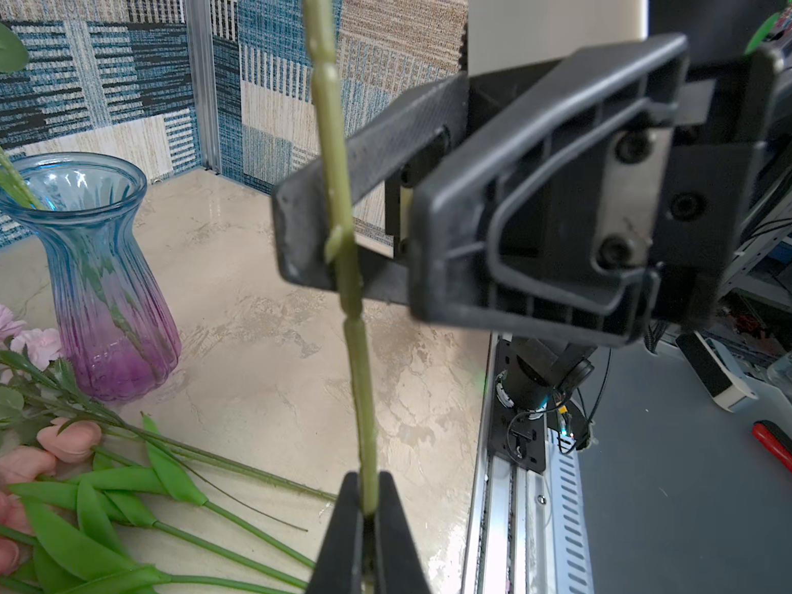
**If you want to line up with the soft pink rose at (x=71, y=445), is it a left or a right move? Return JSON.**
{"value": "left"}

**How much reach is still needed along the approach axis to get level with the soft pink rose at (x=71, y=445)? [centimetres] A rough figure will do. Return JSON.**
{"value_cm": 16}

